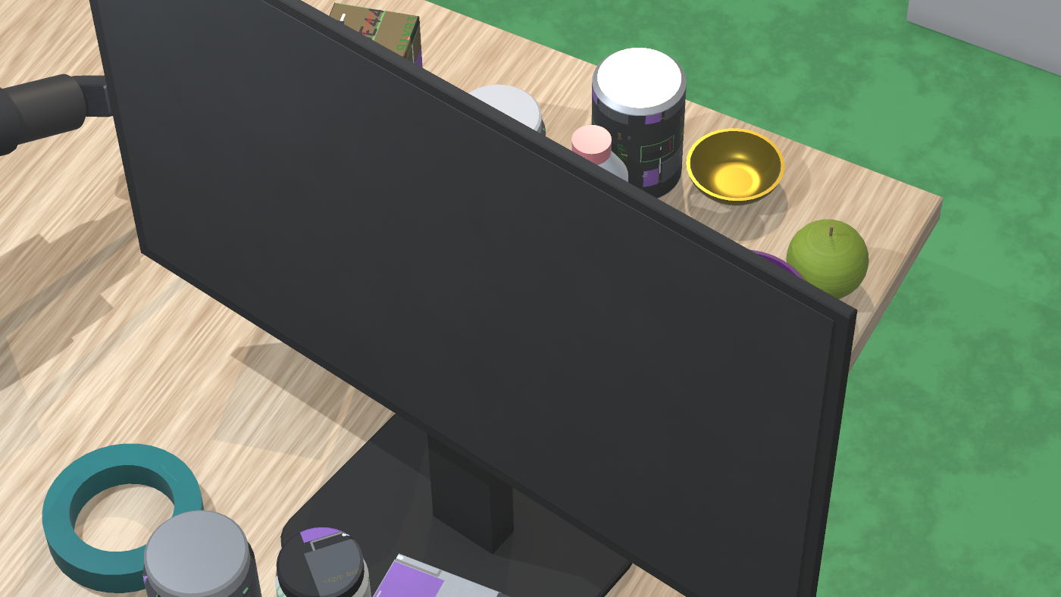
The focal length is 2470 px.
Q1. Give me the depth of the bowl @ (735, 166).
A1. The depth is 6.6 feet.

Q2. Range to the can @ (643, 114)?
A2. It's about 6.3 feet away.

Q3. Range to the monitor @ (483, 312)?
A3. About 5.1 feet.

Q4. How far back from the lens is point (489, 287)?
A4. 5.0 feet, roughly.

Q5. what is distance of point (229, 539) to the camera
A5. 5.3 feet.

